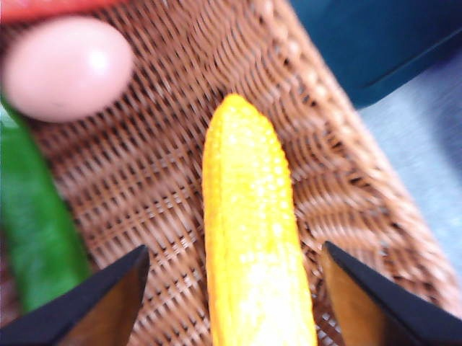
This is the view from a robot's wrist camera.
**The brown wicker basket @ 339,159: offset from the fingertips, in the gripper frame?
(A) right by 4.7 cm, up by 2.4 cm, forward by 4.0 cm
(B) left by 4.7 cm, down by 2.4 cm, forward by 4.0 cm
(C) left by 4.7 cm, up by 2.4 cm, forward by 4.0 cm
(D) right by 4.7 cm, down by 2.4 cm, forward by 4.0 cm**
(A)

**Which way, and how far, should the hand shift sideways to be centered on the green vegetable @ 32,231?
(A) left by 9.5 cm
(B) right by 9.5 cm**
(A)

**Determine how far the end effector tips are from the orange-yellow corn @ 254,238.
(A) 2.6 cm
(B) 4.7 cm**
(A)

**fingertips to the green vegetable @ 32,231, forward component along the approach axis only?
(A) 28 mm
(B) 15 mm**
(A)

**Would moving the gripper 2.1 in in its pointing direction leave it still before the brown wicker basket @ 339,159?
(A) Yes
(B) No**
(B)

